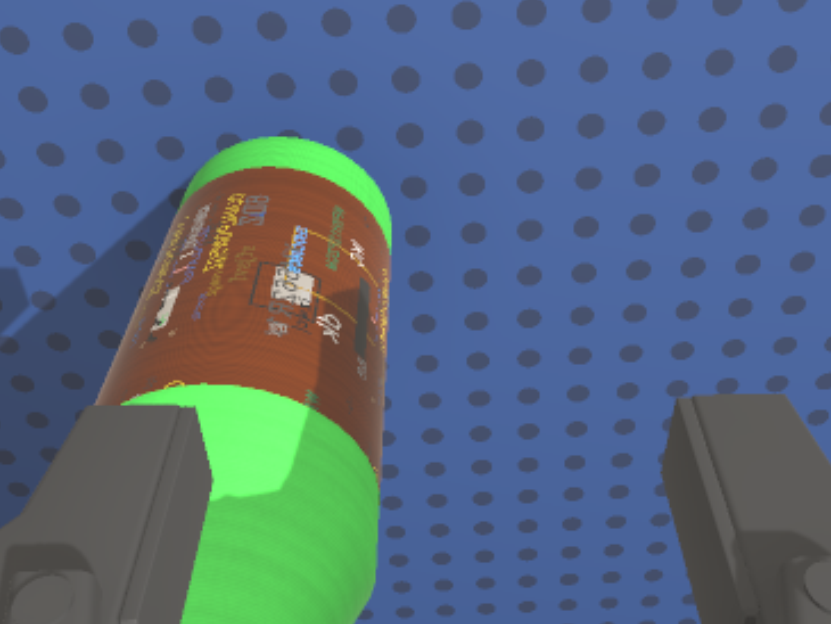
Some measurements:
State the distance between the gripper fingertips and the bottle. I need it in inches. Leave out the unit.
1.9
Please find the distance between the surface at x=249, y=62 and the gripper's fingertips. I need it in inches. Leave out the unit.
5.3
